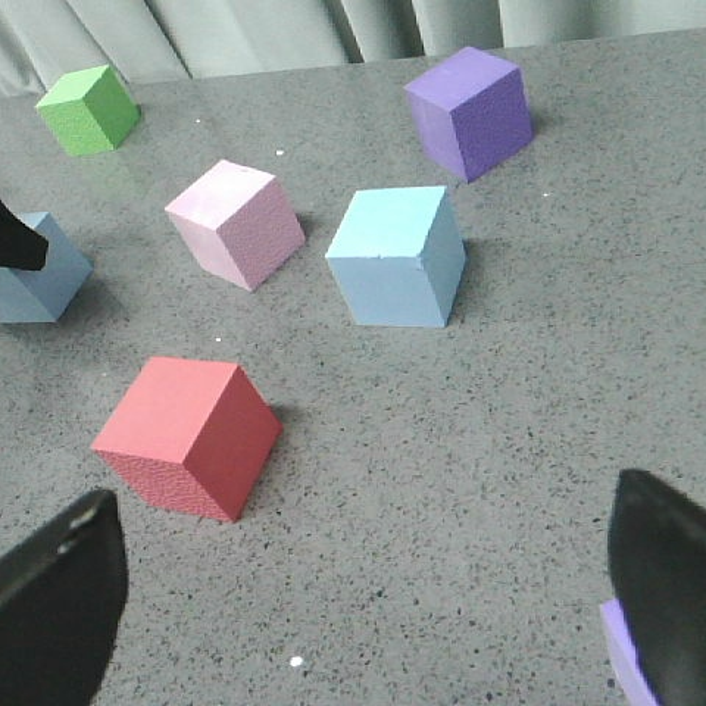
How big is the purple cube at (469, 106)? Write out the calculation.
True size ≈ 8.3 cm
Endpoints: (441, 62), (504, 160)
Size in the image = √((504 − 441)² + (160 − 62)²) = 117 px
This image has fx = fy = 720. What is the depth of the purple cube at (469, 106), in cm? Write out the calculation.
Depth = focal length × true size ÷ size in the image = 720 × 8.3 ÷ 117 = 51.1 cm
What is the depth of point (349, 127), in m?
0.625
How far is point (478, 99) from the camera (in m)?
0.485
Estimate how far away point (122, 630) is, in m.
0.364
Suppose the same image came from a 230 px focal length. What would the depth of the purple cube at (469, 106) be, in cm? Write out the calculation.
Depth = focal length × true size ÷ size in the image = 230 × 8.3 ÷ 117 = 16.3 cm
